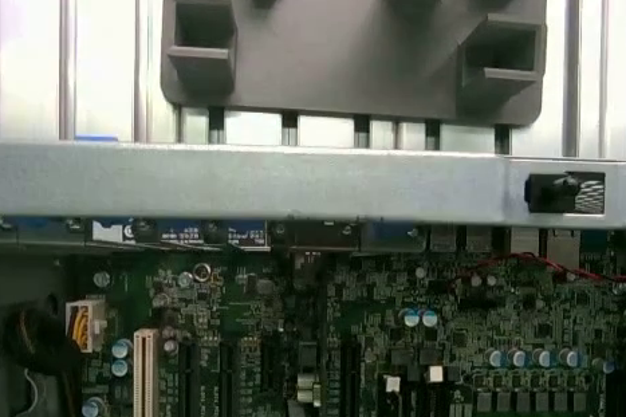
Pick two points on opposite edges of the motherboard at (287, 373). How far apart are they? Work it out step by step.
Actual span ≈ 27.4 cm
Edges: (85, 370), (612, 380)
Apparent span = √((612 − 85)² + (380 − 370)²) = 527 px
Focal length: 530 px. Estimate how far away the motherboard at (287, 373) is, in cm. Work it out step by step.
Depth = focal length × actual span / apparent span = 530 × 27.4 / 527 = 27.6 cm
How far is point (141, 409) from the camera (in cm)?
25.7
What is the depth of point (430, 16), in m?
0.286
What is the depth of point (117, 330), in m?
0.264
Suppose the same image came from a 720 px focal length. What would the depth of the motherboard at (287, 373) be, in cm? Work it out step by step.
Depth = focal length × actual span / apparent span = 720 × 27.4 / 527 = 37.4 cm
